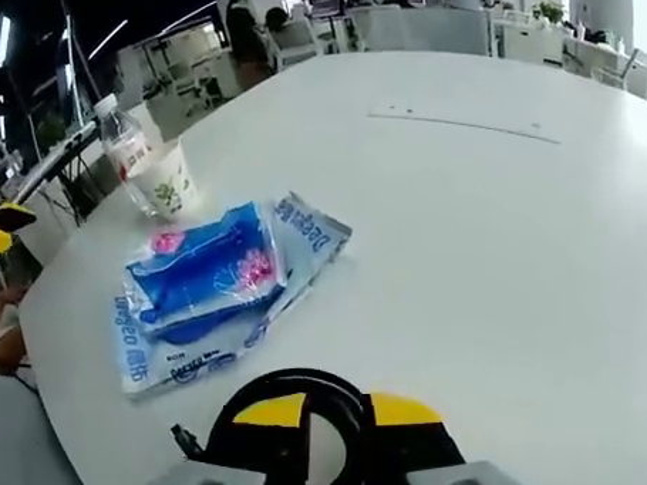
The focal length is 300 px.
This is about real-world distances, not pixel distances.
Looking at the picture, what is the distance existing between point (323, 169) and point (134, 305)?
0.802 feet

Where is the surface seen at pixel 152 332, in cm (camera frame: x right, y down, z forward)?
(-13.9, 7.0, 20.7)

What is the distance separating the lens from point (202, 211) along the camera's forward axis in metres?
0.340

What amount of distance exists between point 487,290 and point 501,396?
0.251ft

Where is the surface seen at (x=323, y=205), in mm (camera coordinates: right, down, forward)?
(0, -36, 292)

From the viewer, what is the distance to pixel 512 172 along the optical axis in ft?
0.890

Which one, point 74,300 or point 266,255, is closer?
point 266,255

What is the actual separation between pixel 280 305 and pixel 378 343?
0.072 meters

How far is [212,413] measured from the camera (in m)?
0.165

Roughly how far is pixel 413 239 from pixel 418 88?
0.409 m

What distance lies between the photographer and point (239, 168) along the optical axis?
0.397m

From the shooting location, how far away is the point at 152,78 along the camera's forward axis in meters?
3.901

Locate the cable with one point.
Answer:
(314, 484)

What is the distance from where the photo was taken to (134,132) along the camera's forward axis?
30.4 cm

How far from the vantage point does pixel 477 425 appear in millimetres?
127

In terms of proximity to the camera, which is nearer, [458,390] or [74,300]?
[458,390]

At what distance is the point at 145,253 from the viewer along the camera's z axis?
0.798ft

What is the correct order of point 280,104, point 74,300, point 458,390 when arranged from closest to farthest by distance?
point 458,390
point 74,300
point 280,104
